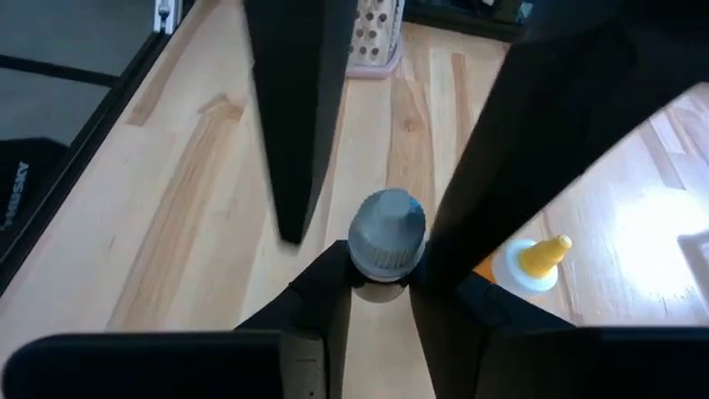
[request] How do the yellow squeeze bottle and the grey ribbed cap compare, which is closer to the camera?
[reply] grey ribbed cap
[request] narrower than 0.03 m, the grey ribbed cap? Answer yes or no.
[reply] Yes.
[request] How far is the grey ribbed cap at column 387, row 231 from the yellow squeeze bottle at column 532, row 263 (m)? Digits only.
[reply] 0.121
